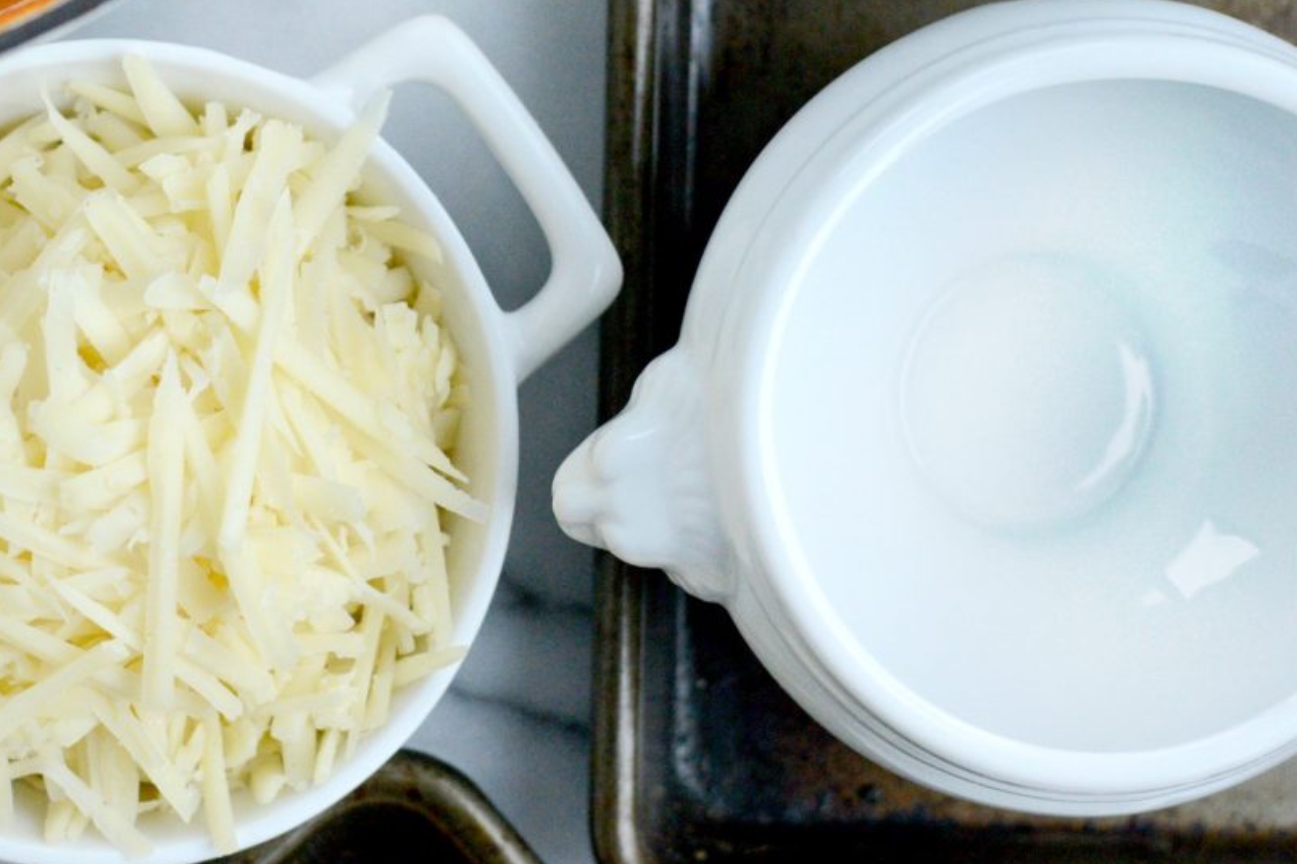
How long would a straight line from the bowl handle at column 521, row 163 to the pile of grated cheese at column 95, row 461 be? [mm] It comes to 76 millimetres.
what length is the bowl handle at column 521, row 163
[mm] Somewhere around 51 millimetres.
